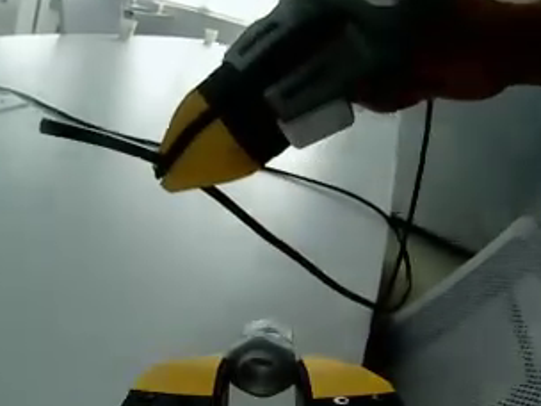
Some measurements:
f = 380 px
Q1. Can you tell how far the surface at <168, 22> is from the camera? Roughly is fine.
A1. 2.68 m.

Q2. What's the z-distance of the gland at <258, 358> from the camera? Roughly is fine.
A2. Estimated at 0.11 m.

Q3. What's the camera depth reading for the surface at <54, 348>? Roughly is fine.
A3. Estimated at 0.20 m.

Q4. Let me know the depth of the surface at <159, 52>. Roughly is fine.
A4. The camera is 1.23 m from the surface at <159, 52>.

